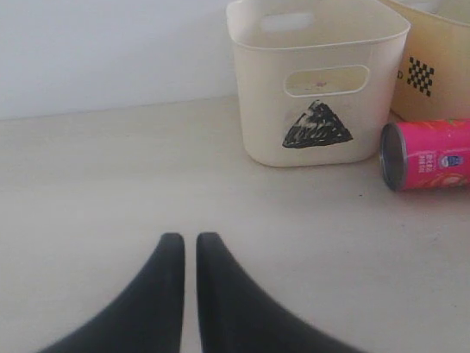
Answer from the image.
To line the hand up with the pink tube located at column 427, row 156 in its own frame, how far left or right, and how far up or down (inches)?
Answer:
Right by 7.8 inches; down by 1.9 inches.
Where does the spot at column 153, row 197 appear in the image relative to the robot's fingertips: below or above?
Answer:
Above.
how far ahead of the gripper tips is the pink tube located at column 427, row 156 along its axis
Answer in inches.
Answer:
9.6 inches.
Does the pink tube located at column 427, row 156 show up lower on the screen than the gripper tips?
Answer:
No.
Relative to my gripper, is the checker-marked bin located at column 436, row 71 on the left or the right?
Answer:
Right.
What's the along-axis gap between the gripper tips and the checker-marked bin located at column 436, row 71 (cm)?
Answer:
34.0 centimetres.
